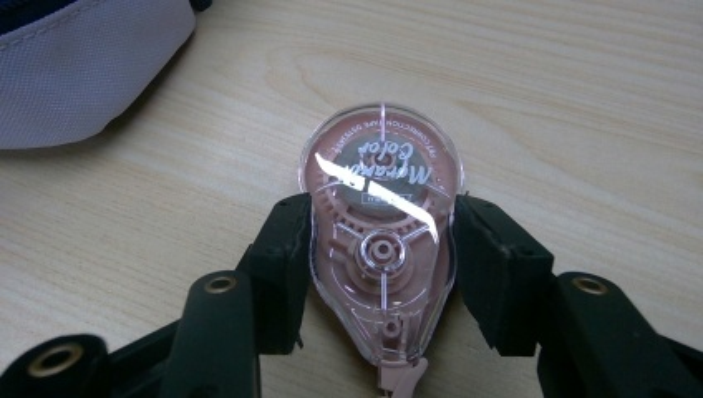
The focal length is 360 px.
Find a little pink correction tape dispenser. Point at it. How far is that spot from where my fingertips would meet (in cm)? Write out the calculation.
Where the fingertips would meet: at (379, 219), depth ~ 11.2 cm
Little pink correction tape dispenser: at (382, 176), depth ~ 9.2 cm
Forward = object depth - fingertip depth = 9.2 - 11.2 = -2.0 cm
Right of the fingertips ~ -0.1 cm
Down from the fingertips ~ -1.2 cm
Distance = sqrt(forward**2 + right**2 + down**2) = sqrt((-2.0)**2 + (-0.1)**2 + (-1.2)**2) = 2.3 cm
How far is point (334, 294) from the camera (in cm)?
8.4
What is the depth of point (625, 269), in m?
0.112
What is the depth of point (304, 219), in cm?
8.4
